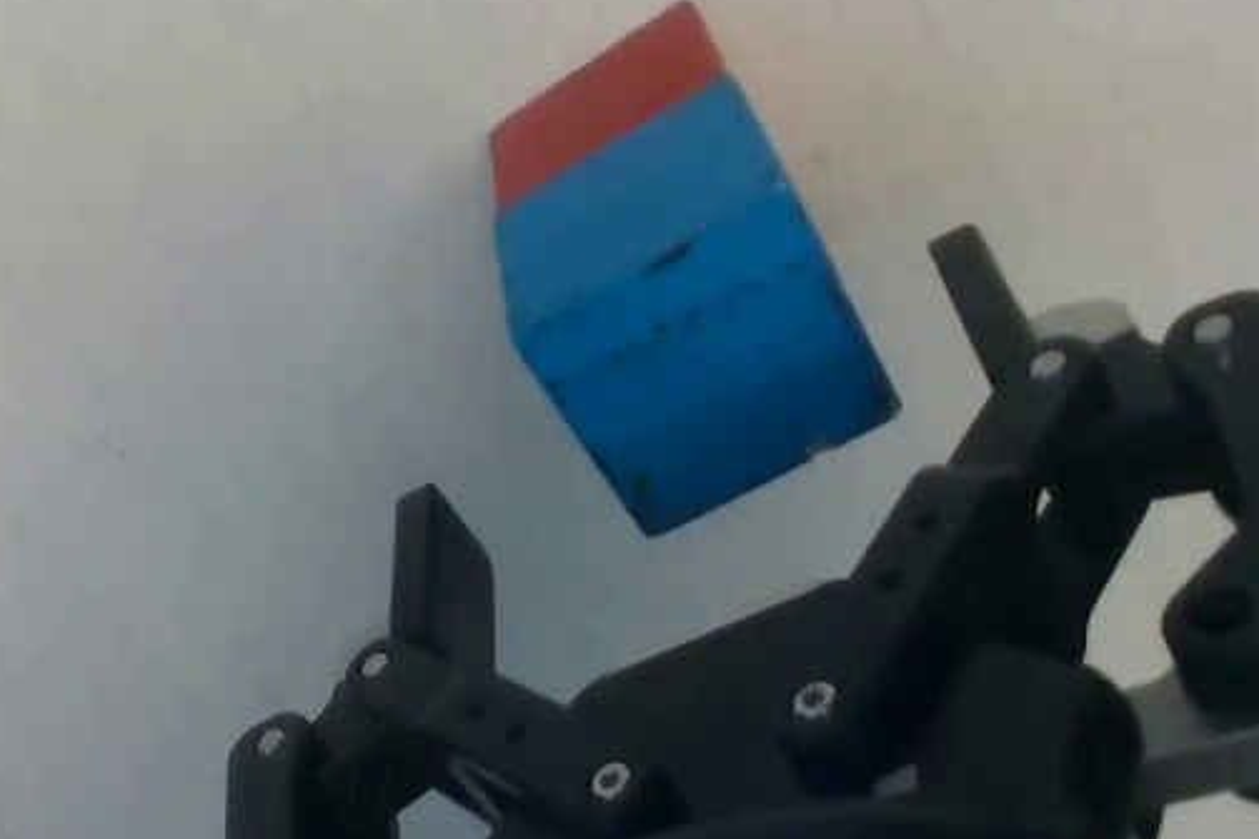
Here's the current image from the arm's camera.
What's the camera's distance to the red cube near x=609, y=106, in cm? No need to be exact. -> Roughly 29 centimeters from the viewpoint.
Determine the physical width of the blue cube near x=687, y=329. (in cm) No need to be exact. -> Just about 5 centimeters.
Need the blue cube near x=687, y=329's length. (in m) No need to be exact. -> It's about 0.07 meters long.
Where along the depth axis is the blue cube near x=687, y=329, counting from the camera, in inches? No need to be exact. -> 10 inches from the camera.
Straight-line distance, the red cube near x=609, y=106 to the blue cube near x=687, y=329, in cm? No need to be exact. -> That's roughly 7 centimeters.
